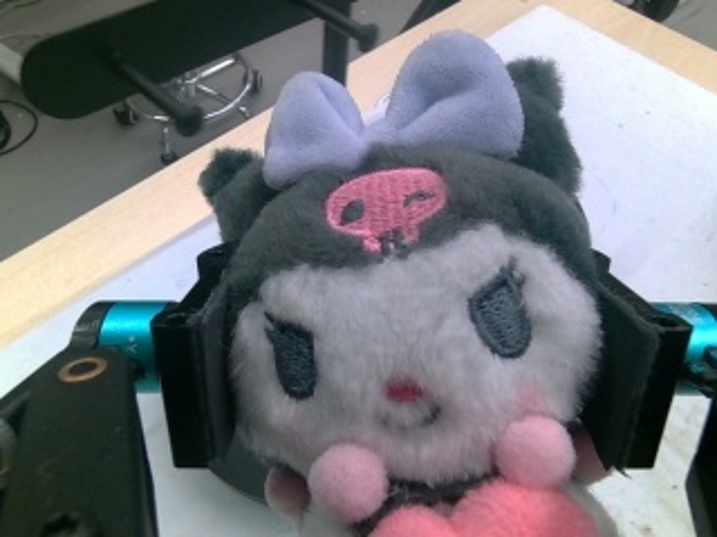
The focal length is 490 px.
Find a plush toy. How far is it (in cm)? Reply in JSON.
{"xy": [408, 278], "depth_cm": 7.6}
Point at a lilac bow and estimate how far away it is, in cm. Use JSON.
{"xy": [453, 106], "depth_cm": 9.0}
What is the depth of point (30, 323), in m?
0.31
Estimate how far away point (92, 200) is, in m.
1.13
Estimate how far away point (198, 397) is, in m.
0.08
